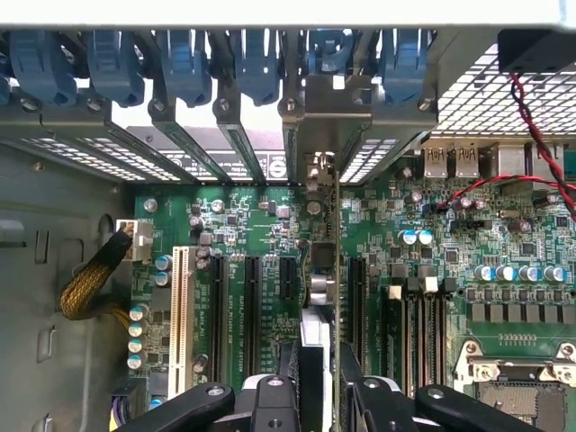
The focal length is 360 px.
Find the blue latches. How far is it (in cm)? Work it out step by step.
Location: (181, 63)
Edges: (163, 71), (206, 63)
Apparent span = sqrt((206 - 163)^2 + (71 - 63)^2) = 44 px
Real span: about 1.2 cm
Depth = focal length * real span / apparent span = 360 * 1.2 / 44 = 9.8 cm
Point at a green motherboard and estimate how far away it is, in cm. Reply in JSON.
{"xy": [253, 226], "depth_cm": 21.7}
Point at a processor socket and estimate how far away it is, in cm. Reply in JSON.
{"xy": [517, 379], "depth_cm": 20.4}
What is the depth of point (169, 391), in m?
0.20
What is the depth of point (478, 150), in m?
0.20
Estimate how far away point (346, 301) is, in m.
0.21
